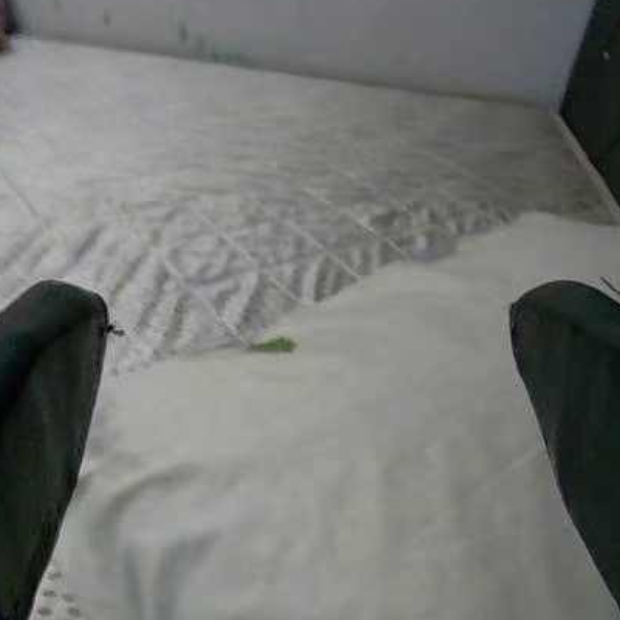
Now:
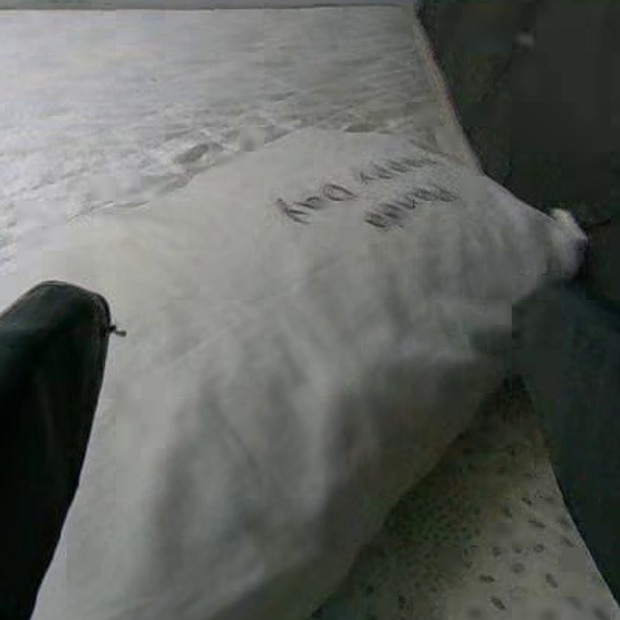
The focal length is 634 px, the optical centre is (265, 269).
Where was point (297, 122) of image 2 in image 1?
[476, 203]
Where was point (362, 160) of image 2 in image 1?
out of view
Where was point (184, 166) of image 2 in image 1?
[381, 228]
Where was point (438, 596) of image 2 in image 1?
out of view
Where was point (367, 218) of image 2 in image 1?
out of view
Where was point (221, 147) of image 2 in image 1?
[409, 216]
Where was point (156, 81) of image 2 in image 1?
[331, 144]
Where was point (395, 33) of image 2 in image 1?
[545, 133]
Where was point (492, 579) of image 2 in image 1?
out of view
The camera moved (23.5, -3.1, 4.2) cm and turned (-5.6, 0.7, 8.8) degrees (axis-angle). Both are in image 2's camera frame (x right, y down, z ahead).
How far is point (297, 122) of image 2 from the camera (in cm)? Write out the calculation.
Match in image 1: (476, 203)
Lens distortion: small
Corrected for the turn = (476, 203) rotated by (5.6, -0.7, -8.8) degrees = (454, 109)
Parallax in x = 454 - 297 = 157 px
Pixels from centre = 454 - 265 = 189 px
Depth = (focal length × move right - pixels from centre × move ahead) / parallax = (634 × 23.5 - 189 × 4.2) / 157 = (14899 - 793.8) / 157 = 14105.2 / 157 = 89.8 cm
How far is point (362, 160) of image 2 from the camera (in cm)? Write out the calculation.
Match in image 1: out of view, so can't triangulate
Depth ≈ 49.2 cm
